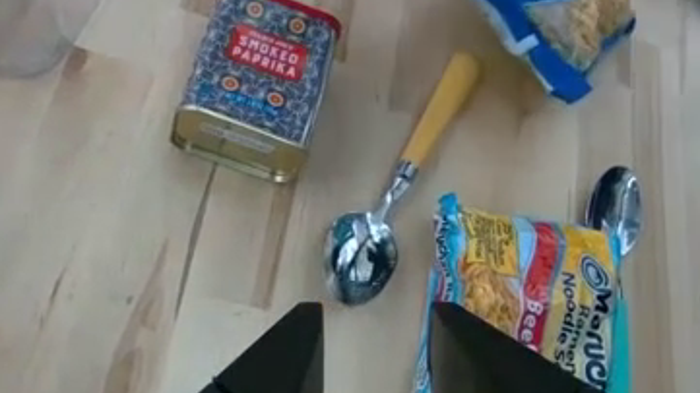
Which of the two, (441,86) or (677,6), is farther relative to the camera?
(677,6)

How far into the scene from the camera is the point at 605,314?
0.338m

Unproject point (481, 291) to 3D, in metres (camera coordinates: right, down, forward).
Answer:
(0.063, 0.046, 0.305)

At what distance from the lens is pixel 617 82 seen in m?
0.451

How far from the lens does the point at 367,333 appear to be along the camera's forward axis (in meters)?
0.323

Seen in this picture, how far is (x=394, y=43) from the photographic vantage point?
39.4cm

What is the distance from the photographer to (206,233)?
31.2cm

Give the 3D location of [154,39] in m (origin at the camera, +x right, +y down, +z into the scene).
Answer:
(-0.106, -0.085, 0.338)

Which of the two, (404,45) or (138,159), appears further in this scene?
(404,45)

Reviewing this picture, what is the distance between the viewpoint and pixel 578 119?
42.6cm

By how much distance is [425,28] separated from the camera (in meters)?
0.406

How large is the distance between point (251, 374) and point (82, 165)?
25.9 centimetres

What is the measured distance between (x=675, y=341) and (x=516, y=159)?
0.488ft

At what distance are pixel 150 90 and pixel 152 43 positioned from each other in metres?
0.028

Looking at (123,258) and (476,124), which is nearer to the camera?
(123,258)

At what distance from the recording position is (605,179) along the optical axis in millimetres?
395

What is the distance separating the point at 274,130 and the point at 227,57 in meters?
0.043
